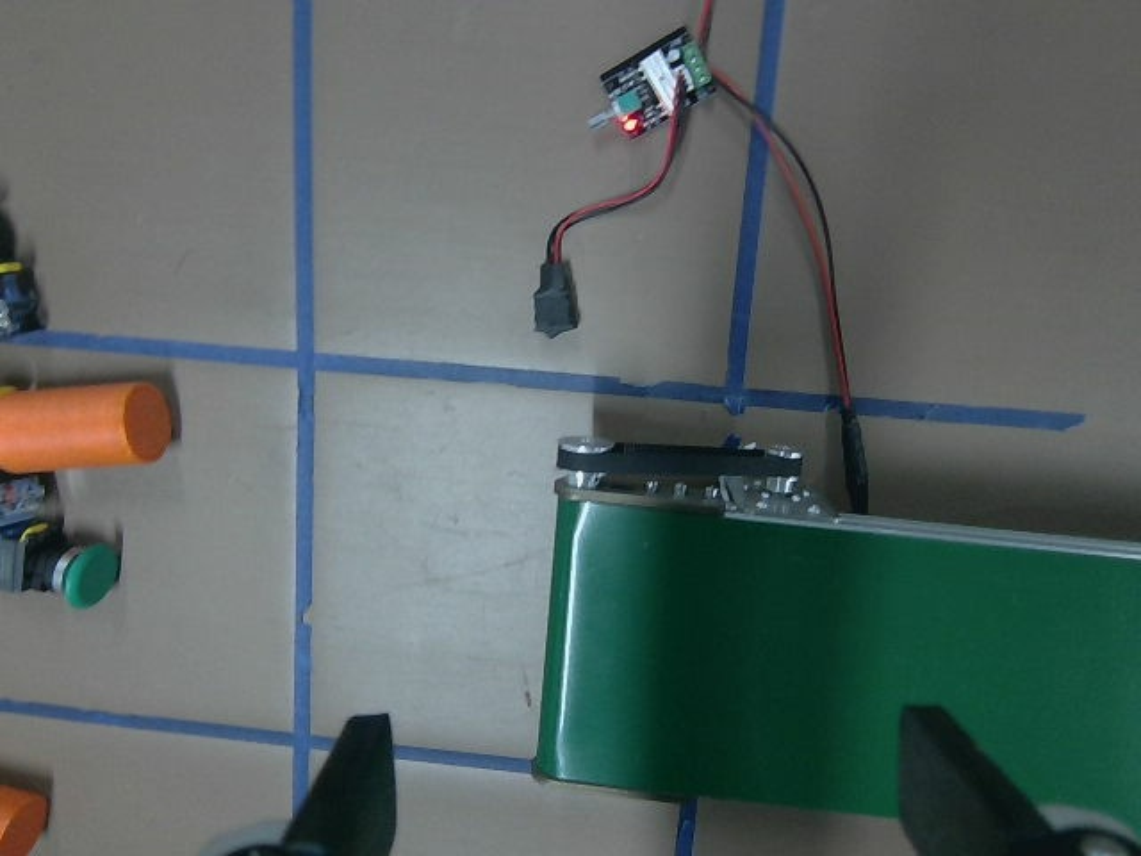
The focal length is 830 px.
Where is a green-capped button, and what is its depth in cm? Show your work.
Position in the image: (93, 571)
Edges: (73, 559), (106, 592)
Span in pixels = √((106 - 73)² + (592 - 559)²) = 47 px
Actual span ≈ 2.9 cm
Distance = focal length · actual span / span in pixels = 830 · 2.9 / 47 = 51.2 cm
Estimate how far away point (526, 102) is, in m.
0.43
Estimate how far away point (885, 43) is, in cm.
42.0
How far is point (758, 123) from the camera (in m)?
0.43
